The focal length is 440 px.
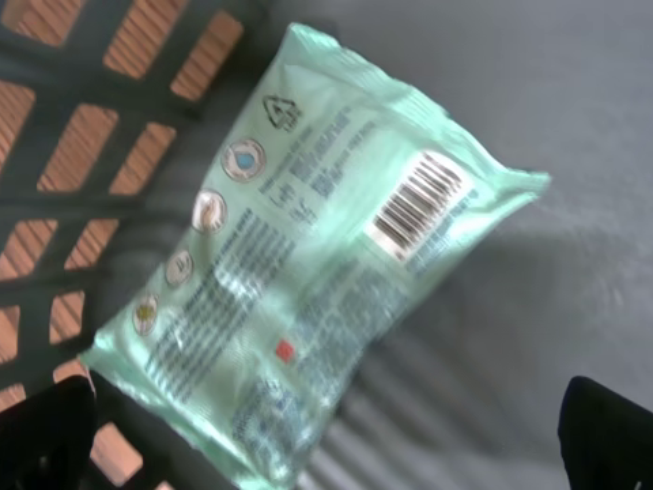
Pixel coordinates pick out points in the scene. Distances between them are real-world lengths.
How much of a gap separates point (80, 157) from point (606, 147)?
0.145 m

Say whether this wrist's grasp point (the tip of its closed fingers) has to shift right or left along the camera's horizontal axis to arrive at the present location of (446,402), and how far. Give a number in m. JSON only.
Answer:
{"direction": "right", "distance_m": 0.041}

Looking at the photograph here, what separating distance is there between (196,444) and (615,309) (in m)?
0.132

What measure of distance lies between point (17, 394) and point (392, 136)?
0.465 ft

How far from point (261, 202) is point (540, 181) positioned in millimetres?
80

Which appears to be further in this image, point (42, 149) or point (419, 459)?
point (419, 459)

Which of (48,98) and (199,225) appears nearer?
(48,98)

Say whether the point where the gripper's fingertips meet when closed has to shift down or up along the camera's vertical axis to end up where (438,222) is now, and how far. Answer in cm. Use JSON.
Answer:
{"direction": "up", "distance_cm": 4.0}

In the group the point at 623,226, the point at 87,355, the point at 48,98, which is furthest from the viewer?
the point at 87,355

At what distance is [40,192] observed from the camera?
0.374ft

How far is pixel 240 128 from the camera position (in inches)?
5.09

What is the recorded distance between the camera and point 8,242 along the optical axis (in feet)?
0.382

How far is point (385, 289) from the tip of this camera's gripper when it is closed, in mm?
38

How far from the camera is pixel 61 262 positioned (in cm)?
13.8

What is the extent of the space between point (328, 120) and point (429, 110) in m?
0.029

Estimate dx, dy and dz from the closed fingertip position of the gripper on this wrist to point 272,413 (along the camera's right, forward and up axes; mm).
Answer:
(-14, 36, -16)

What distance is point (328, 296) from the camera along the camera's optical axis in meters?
0.122

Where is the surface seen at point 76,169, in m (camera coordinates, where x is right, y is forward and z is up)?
(-0.068, 0.119, 0.021)

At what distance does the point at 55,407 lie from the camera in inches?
3.08

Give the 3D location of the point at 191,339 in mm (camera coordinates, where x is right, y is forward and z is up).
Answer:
(-41, 133, -29)

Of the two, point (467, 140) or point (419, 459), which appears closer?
point (467, 140)

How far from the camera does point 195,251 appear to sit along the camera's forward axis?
0.433 feet

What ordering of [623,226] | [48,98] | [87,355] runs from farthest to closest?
[87,355] > [623,226] > [48,98]

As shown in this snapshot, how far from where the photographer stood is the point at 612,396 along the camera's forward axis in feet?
0.262

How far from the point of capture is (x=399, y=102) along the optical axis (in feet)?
0.412

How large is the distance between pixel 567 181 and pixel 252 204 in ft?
0.299

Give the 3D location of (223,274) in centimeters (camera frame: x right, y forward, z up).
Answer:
(-3.0, 12.9, -0.9)
